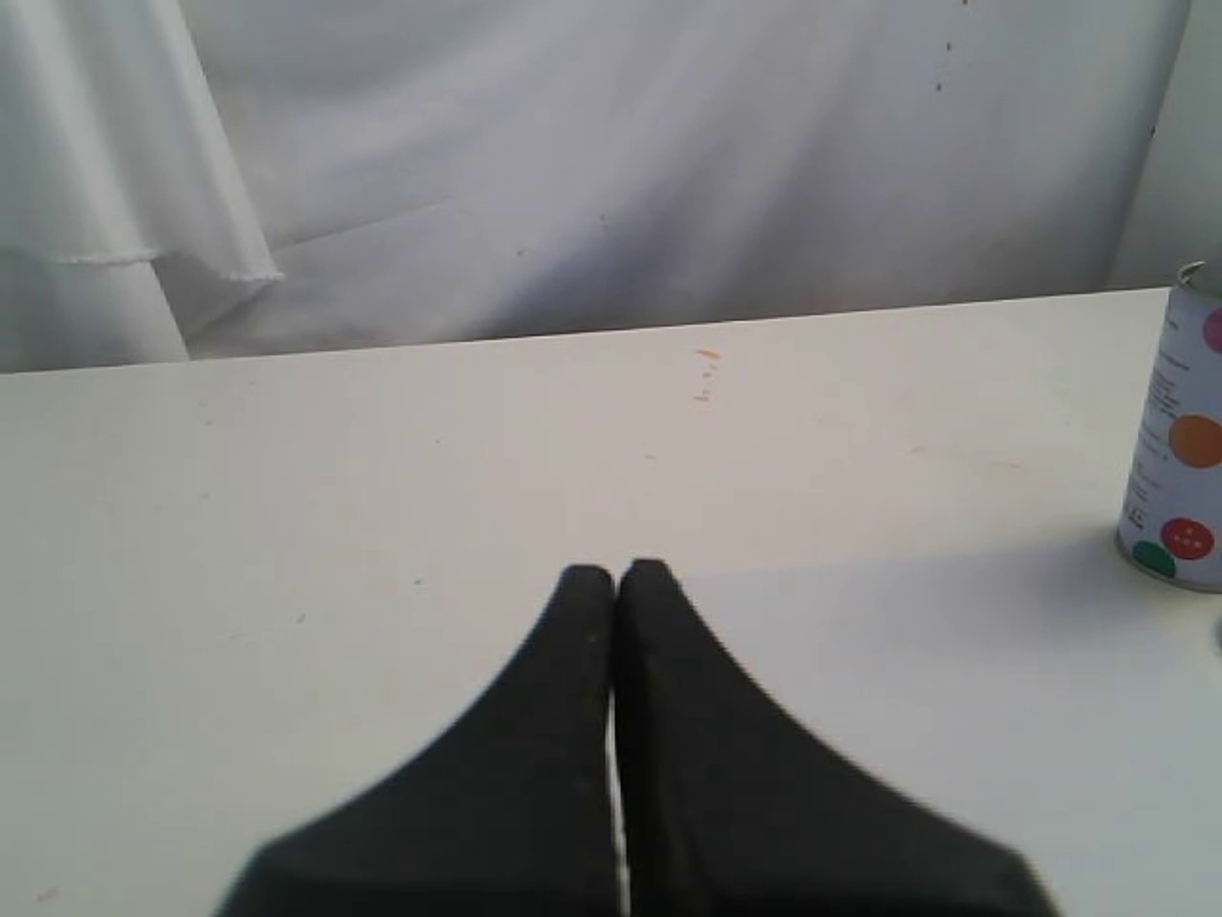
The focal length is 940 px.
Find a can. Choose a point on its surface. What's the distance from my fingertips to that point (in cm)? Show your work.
Where the fingertips would meet: at (620, 666), depth ~ 12.0 cm
Can: at (1169, 533), depth ~ 41.4 cm
Forward = object depth - fingertip depth = 41.4 - 12.0 = 29.4 cm
Right of the fingertips ~ 24.3 cm
Down from the fingertips ~ 2.0 cm
Straight-line distance = sqrt(forward**2 + right**2 + down**2) = sqrt(29.4**2 + 24.3**2 + 2.0**2) = 38.2 cm
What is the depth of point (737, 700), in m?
0.08
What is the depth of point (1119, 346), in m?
0.65
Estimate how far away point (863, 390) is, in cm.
60.9
